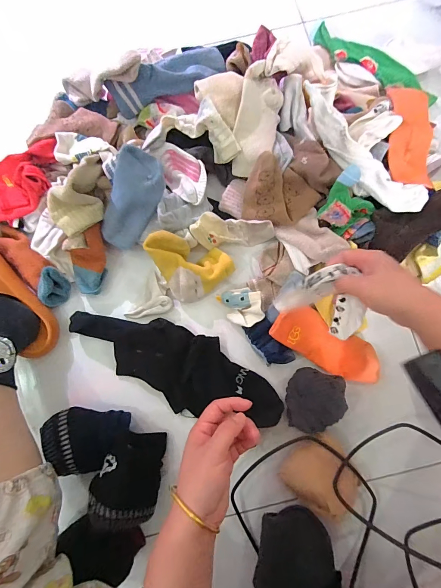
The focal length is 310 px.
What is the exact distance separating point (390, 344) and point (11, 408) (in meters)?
0.53

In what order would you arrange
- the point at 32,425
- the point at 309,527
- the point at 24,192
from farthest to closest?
the point at 24,192 > the point at 32,425 > the point at 309,527

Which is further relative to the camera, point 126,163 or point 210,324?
point 210,324

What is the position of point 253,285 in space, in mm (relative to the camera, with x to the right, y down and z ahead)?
(53, -14, 494)

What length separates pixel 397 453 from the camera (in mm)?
458

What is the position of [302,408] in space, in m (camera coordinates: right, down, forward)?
(0.112, 0.157, 0.424)

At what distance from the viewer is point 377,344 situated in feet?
1.55

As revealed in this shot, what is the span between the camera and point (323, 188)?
18.12 inches

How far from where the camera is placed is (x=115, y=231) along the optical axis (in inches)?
19.21

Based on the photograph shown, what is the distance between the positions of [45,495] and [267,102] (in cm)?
60.3

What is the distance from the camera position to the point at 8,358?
0.42 m

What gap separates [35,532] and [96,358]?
22.0 cm

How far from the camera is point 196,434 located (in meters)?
0.32

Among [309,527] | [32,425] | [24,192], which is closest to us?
[309,527]

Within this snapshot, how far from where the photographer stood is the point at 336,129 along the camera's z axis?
1.437ft

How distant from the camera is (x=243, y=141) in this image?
1.534 ft

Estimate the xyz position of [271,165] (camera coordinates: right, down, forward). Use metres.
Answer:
(0.072, -0.183, 0.440)

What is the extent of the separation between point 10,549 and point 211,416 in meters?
0.23

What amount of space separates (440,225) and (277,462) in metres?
0.42

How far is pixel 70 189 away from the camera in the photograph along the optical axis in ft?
1.39

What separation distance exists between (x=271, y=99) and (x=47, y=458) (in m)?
0.61

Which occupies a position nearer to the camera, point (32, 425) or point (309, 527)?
point (309, 527)
